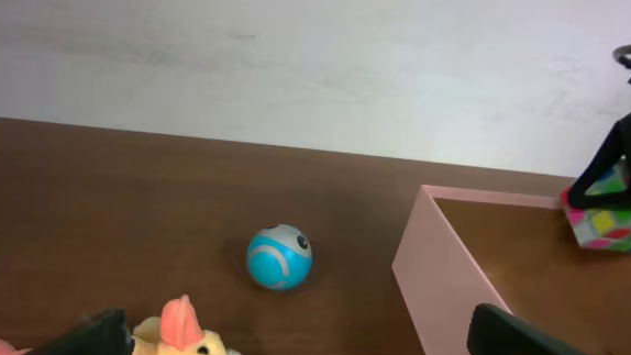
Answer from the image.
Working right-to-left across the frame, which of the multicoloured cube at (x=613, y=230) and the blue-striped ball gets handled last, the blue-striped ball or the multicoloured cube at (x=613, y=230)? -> the blue-striped ball
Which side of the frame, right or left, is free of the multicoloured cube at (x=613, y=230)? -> left
